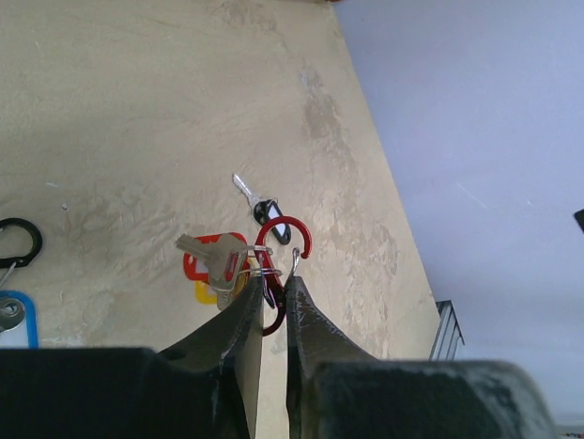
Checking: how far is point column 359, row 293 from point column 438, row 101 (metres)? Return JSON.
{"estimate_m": 0.308}
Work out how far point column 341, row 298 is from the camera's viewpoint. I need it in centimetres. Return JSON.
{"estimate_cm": 39.9}
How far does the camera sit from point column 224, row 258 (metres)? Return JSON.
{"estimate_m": 0.164}
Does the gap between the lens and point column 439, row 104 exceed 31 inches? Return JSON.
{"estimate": false}
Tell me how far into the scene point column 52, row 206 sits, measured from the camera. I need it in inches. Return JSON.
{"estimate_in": 7.6}
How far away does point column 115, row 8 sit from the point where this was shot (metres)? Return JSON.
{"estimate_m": 0.243}
